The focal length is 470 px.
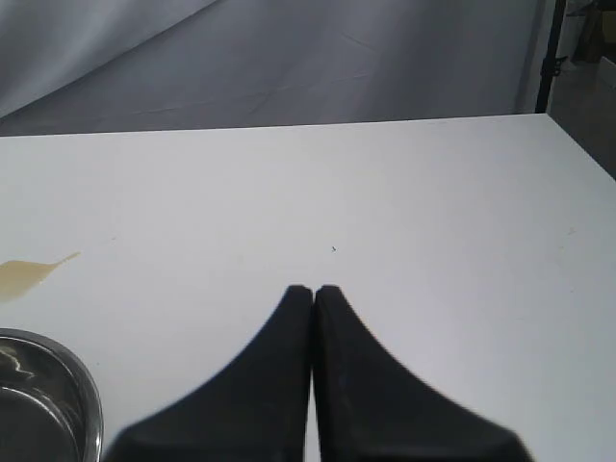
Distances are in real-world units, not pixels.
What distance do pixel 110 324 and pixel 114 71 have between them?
2.673 ft

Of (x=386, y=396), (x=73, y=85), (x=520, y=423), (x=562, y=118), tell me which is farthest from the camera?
(x=562, y=118)

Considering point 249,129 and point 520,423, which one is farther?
point 249,129

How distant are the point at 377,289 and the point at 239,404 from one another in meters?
0.332

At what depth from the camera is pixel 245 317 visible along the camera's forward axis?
371 millimetres

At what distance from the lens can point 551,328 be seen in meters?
0.348

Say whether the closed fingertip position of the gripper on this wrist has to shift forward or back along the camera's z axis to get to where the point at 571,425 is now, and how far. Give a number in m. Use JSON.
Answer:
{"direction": "forward", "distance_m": 0.167}

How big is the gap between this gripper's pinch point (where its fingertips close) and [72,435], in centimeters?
24.6

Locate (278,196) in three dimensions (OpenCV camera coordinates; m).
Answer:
(-0.031, -0.016, 0.513)

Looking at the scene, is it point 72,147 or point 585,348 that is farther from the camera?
point 72,147

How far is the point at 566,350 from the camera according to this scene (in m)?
0.331

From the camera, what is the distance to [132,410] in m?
0.308

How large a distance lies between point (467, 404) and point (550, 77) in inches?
41.85

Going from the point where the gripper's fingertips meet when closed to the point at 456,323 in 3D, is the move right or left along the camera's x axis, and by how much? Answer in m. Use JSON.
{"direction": "right", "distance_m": 0.110}

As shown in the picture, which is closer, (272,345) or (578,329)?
(272,345)

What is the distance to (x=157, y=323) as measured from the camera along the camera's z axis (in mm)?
369

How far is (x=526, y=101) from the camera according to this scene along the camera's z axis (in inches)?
48.38

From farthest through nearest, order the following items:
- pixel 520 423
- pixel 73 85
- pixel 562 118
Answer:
pixel 562 118
pixel 73 85
pixel 520 423

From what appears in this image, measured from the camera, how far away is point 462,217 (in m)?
0.468

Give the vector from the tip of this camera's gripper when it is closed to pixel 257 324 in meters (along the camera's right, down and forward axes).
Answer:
(-0.039, 0.053, 0.244)

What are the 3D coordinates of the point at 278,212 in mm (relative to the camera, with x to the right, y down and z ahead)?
(-29, 0, 489)

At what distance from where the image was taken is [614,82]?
2.357 m

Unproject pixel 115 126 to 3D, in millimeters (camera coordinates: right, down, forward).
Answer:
(-442, -197, 1101)

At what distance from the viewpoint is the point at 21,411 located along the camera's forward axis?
0.307 metres

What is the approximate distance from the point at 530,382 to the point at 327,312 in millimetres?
270

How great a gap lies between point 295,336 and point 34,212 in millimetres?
507

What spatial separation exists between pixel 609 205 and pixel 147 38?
89.8cm
